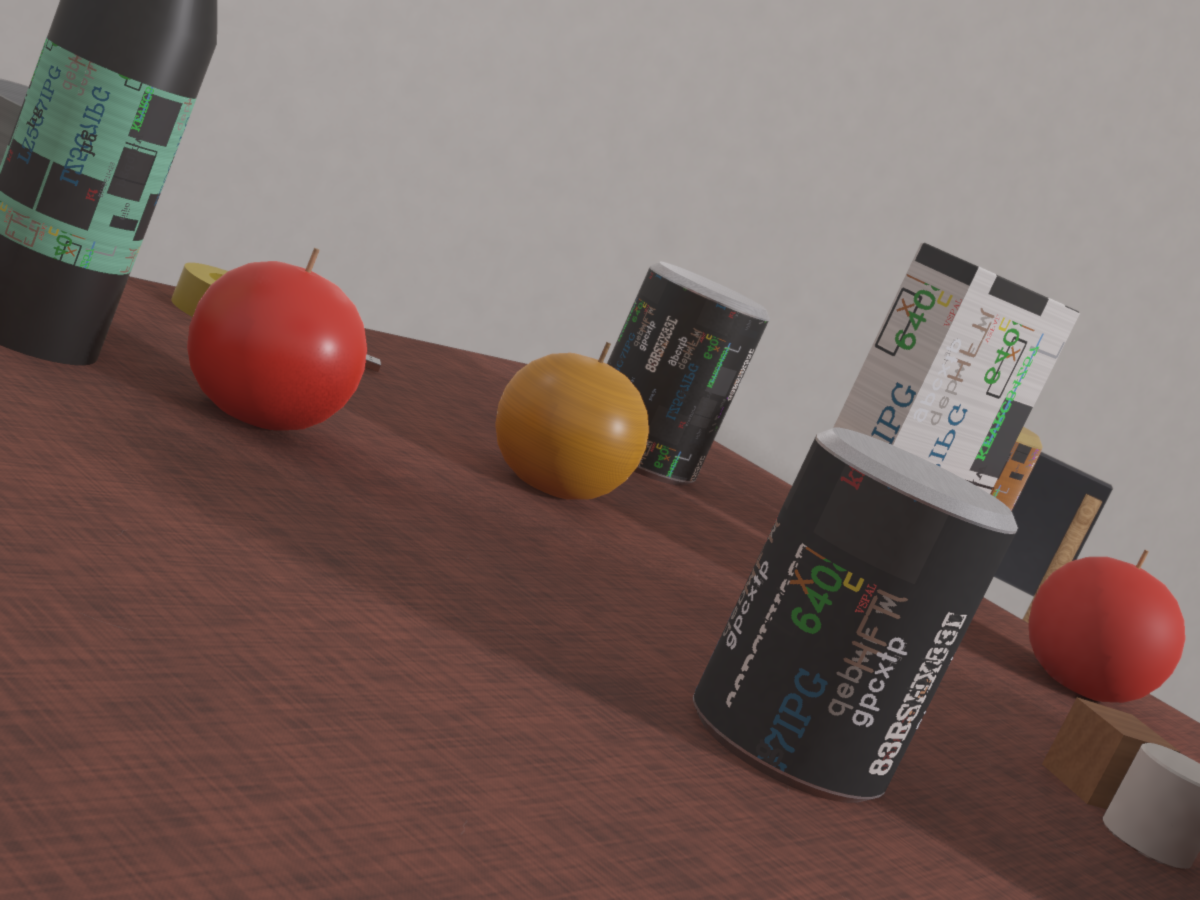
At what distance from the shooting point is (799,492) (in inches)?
21.93

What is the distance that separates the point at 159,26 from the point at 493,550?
23.8cm

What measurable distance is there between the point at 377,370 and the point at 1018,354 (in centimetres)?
33.0

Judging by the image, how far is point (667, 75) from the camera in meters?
3.497

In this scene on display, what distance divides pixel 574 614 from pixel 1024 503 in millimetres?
2244

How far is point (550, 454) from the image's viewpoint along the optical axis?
762mm

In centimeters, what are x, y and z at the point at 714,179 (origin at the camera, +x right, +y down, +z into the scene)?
(24.9, -58.9, 362.2)

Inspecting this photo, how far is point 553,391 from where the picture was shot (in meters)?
0.763

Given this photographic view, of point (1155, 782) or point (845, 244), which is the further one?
point (845, 244)

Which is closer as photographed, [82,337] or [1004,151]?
[82,337]

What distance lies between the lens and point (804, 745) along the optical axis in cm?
54.5

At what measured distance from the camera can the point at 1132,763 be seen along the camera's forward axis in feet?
2.175

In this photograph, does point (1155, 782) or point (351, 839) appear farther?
point (1155, 782)

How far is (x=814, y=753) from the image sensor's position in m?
0.545

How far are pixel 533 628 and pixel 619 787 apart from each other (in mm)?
115

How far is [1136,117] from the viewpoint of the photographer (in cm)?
398.2

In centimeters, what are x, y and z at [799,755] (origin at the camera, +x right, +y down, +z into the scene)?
(6.5, 10.0, 54.6)
